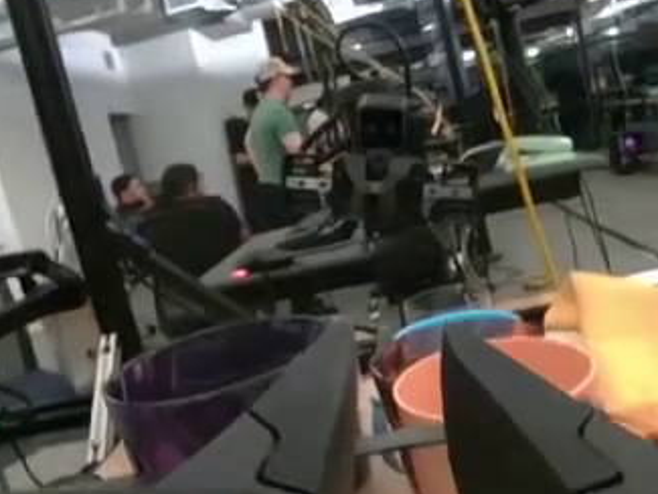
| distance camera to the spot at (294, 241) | 1.340 m |
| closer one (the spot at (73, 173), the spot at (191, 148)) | the spot at (73, 173) |
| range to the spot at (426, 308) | 0.736 m |
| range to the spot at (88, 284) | 0.774 m |
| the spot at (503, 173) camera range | 1.171 m |
